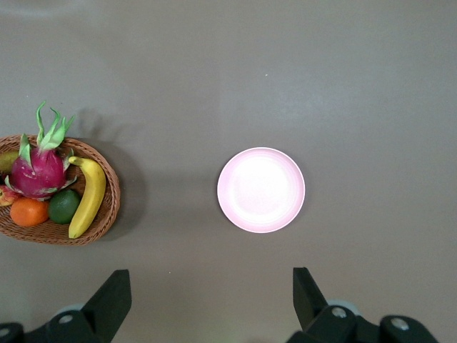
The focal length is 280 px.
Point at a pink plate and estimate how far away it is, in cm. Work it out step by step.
Pixel: (260, 185)
Endpoints: (217, 190), (304, 190)
Size in pixels = 304 − 217 = 87 px
True size ≈ 19.5 cm
Distance from the camera = focal length × true size ÷ size in pixels = 280 × 19.5 ÷ 87 = 62.8 cm
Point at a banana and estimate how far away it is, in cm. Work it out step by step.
Pixel: (96, 179)
Endpoints: (87, 158), (87, 229)
Size in pixels = 229 − 158 = 71 px
True size ≈ 16.3 cm
Distance from the camera = focal length × true size ÷ size in pixels = 280 × 16.3 ÷ 71 = 64.3 cm
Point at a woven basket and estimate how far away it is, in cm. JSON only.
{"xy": [50, 232], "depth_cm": 64.0}
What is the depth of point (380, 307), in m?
0.664
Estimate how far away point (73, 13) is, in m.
0.615
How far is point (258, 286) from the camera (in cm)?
67.7
